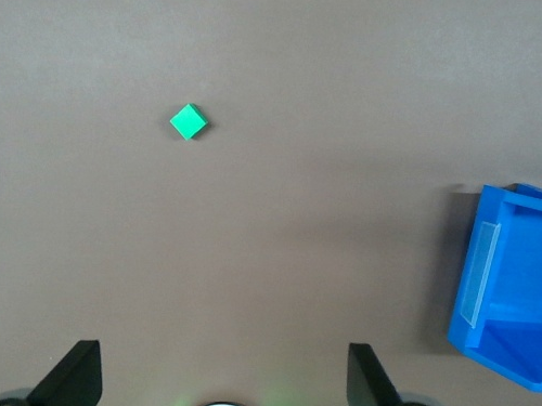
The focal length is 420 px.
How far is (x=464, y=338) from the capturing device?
62.1 cm

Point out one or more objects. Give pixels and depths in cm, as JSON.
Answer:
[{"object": "green cube", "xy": [189, 121], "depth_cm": 55.2}, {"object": "empty blue bin", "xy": [508, 305], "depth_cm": 66.5}]

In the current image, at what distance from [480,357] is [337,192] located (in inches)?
12.21

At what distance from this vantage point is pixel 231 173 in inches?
23.49

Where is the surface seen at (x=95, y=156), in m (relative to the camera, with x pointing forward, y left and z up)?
(0.584, 0.248, 0.066)

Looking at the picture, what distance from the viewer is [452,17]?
1.819 feet

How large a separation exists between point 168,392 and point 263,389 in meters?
0.159

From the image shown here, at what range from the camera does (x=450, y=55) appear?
1.857 feet

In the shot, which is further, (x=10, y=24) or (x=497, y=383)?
(x=497, y=383)

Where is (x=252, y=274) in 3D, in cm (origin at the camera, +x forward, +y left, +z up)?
(63.6, 2.9, -10.9)

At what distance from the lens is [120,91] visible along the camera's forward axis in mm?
563

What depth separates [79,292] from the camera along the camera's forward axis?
635 millimetres

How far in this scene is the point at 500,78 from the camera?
0.575 metres

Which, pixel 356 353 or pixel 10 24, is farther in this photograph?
pixel 10 24

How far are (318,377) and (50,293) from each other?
0.448 metres

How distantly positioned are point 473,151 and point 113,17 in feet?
1.703

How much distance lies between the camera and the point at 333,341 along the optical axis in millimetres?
669
